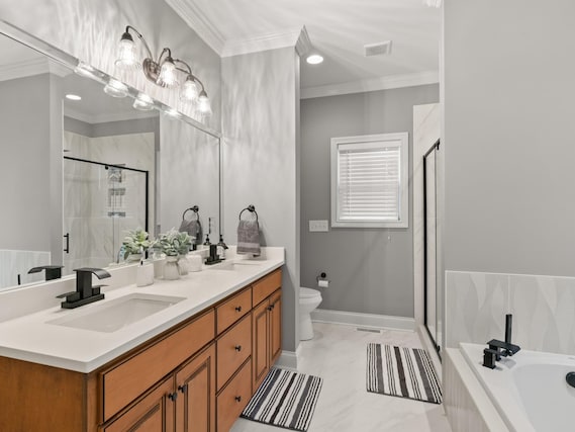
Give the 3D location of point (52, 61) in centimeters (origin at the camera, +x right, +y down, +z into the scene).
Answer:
(-101, -66, 130)

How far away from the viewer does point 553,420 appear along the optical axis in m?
1.53

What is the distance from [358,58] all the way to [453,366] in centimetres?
266

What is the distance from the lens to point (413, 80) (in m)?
3.39

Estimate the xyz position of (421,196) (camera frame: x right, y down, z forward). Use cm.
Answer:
(139, -20, 332)

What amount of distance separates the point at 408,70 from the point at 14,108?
3.31 m

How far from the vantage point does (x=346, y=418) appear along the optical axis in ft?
6.34

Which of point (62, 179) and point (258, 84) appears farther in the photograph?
point (258, 84)

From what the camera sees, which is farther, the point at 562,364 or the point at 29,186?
the point at 562,364

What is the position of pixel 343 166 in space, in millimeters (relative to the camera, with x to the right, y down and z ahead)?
(628, -564, 3605)

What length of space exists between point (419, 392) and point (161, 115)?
256 cm

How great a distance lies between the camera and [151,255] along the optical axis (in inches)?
74.1

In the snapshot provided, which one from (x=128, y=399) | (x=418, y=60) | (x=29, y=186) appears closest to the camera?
(x=128, y=399)

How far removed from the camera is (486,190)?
185 cm

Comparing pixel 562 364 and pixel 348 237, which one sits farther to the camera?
pixel 348 237

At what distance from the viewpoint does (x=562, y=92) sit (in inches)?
69.9

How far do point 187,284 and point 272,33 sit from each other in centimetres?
209

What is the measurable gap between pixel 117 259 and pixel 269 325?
1.13 meters

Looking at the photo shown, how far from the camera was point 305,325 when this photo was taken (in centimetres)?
305

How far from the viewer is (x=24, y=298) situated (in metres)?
1.16

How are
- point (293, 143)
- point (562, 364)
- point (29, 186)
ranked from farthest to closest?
point (293, 143) > point (562, 364) > point (29, 186)

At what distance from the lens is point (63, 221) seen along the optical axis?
4.46 ft

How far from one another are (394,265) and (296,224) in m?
1.46
